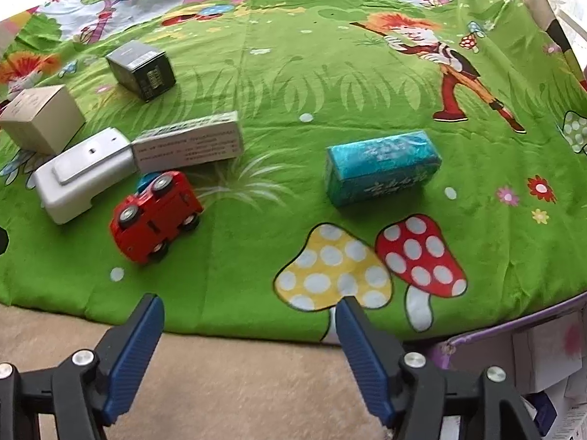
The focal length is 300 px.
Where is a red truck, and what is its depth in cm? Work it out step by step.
Position in the image: (157, 219)
Opposite edges: (116, 245), (194, 191)
Span in pixels = √((194 − 116)² + (245 − 191)²) = 95 px
Physical span ≈ 5.6 cm
Depth = focal length × physical span ÷ span in pixels = 300 × 5.6 ÷ 95 = 17.7 cm
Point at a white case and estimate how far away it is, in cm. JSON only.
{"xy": [83, 180], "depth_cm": 19.5}
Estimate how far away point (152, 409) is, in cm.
9.9
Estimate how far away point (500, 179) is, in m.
0.17
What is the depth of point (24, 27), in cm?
34.6
